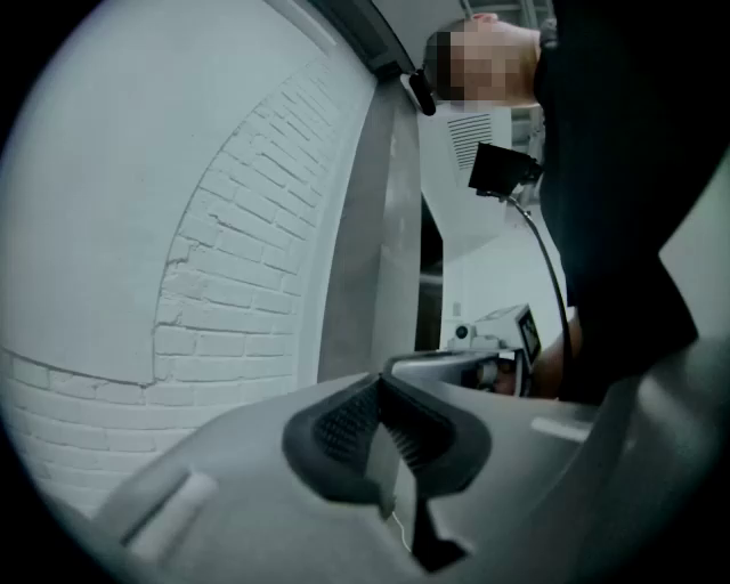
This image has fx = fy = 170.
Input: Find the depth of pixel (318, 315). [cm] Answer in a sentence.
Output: The range from the camera to pixel (318, 315) is 56.2 cm.
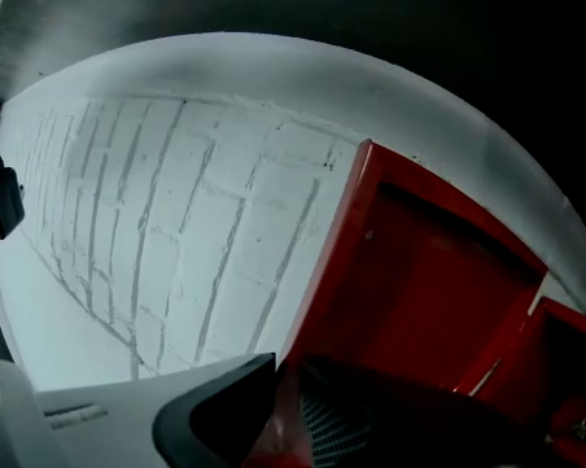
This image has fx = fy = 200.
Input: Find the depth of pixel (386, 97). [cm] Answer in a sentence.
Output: The range from the camera to pixel (386, 97) is 15.3 cm.
